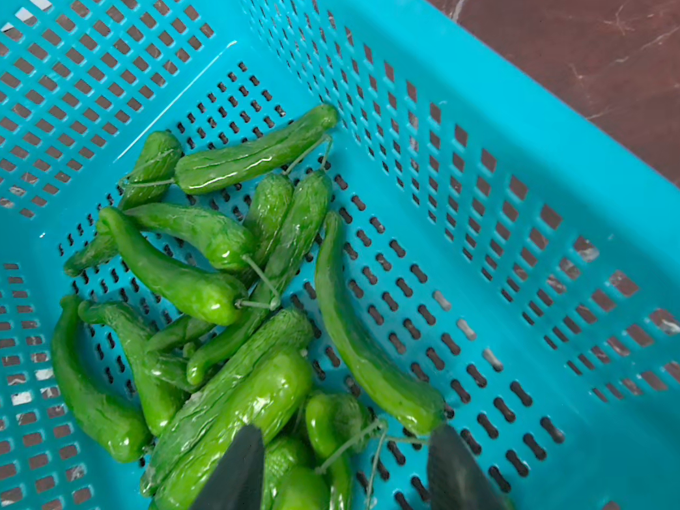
If the gripper shifted slightly right, as seen from its camera, would its distance to the small green pepper @ x=111, y=421 become larger or smaller?
larger
From the wrist camera's view, on which side of the gripper, left or right, could another object sit while sharing the small green pepper @ x=111, y=421's side?
left
